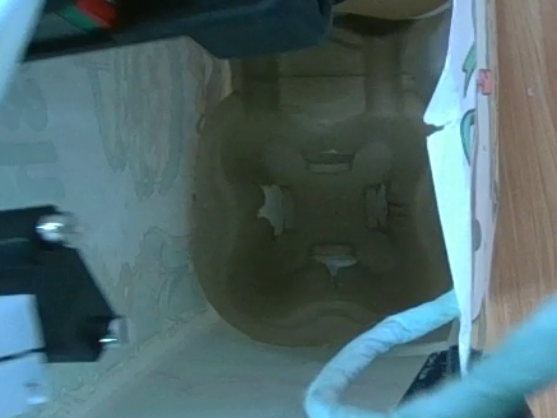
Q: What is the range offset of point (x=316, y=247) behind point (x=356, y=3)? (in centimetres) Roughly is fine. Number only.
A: 7
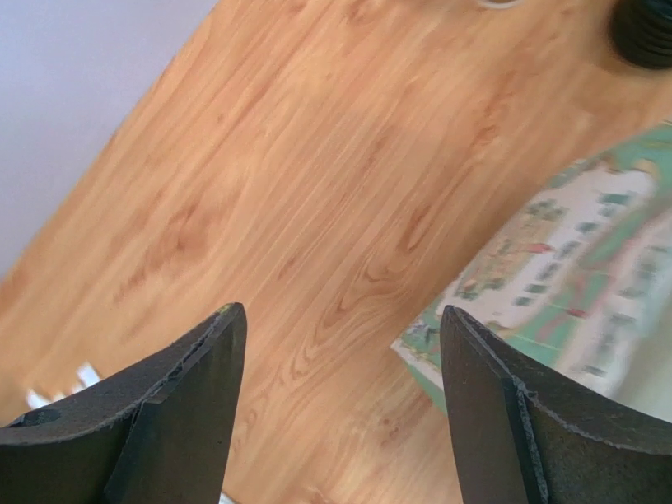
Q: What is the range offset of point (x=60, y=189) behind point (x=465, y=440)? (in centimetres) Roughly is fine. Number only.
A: 47
